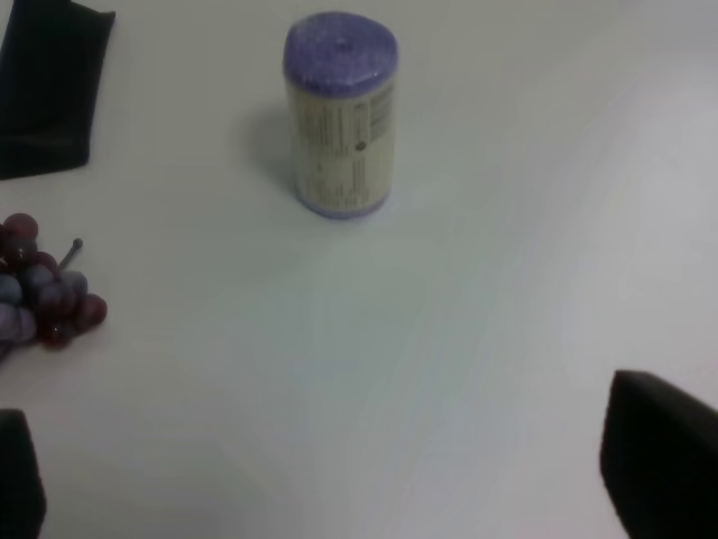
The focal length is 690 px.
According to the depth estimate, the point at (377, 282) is 42 centimetres from the camera.
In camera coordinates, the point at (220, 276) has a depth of 43 centimetres.
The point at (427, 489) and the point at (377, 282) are 13 centimetres apart.
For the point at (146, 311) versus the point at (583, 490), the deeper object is the point at (146, 311).
